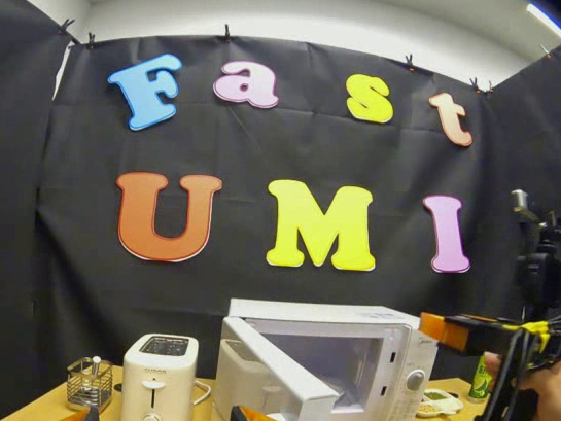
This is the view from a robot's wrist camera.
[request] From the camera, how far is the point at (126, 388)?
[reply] 0.413 m
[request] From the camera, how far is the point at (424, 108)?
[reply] 1.268 m
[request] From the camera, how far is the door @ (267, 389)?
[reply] 0.278 m
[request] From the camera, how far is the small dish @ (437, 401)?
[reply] 0.639 m
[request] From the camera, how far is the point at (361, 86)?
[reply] 1.242 m
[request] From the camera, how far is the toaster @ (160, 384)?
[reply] 0.416 m
